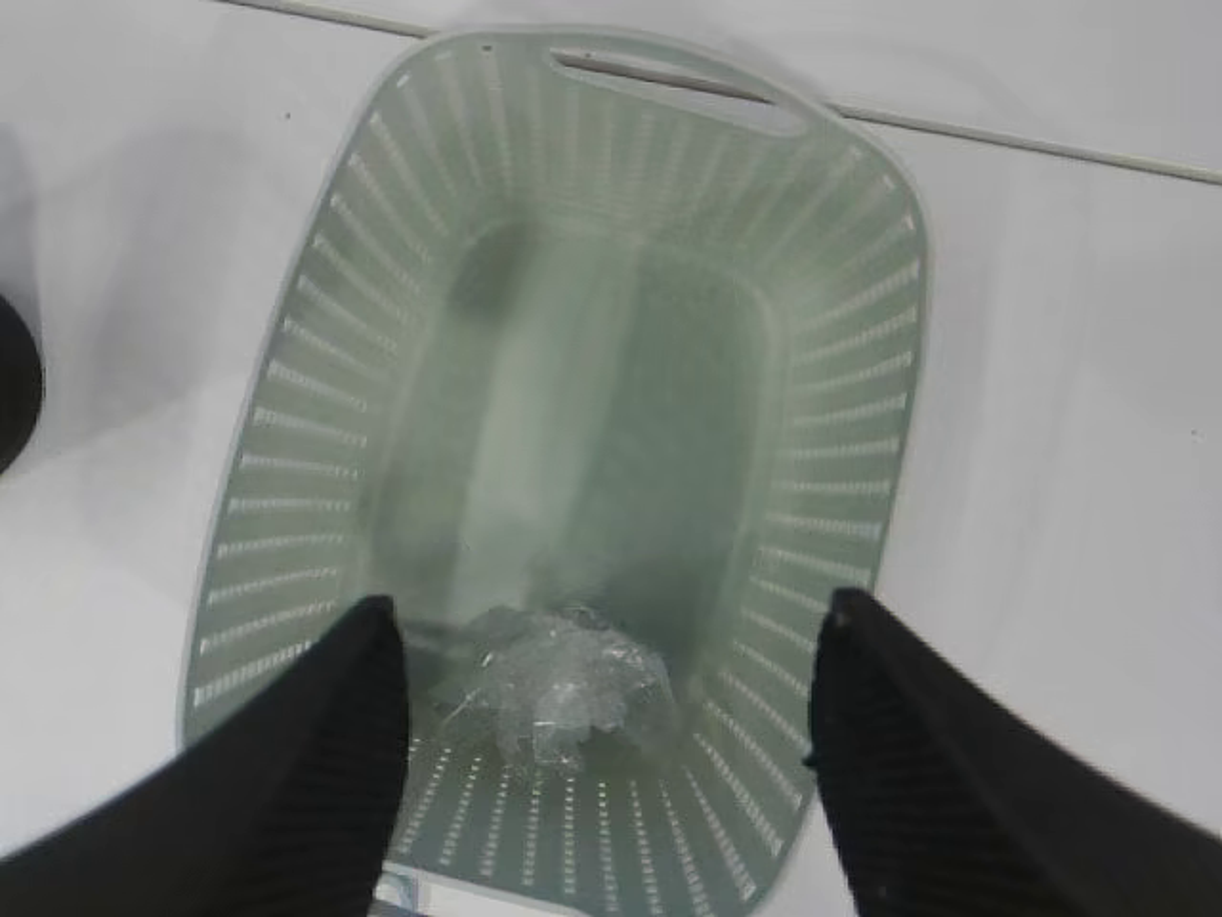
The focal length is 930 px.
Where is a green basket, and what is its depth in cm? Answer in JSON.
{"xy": [596, 339], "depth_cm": 31.8}
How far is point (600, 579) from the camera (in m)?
0.312
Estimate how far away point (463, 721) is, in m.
0.296
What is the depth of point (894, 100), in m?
0.328
